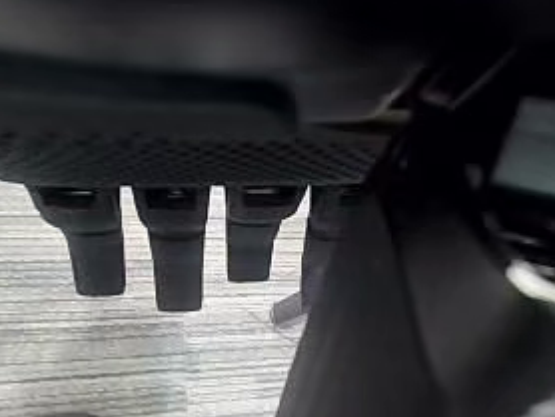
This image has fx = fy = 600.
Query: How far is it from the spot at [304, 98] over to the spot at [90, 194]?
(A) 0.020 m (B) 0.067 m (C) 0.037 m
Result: (B) 0.067 m
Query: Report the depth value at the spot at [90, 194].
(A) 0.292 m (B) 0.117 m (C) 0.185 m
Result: (B) 0.117 m
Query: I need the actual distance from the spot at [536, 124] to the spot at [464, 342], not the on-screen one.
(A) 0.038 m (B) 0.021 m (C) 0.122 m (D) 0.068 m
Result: (B) 0.021 m
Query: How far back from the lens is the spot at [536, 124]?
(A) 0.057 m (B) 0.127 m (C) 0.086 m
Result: (A) 0.057 m
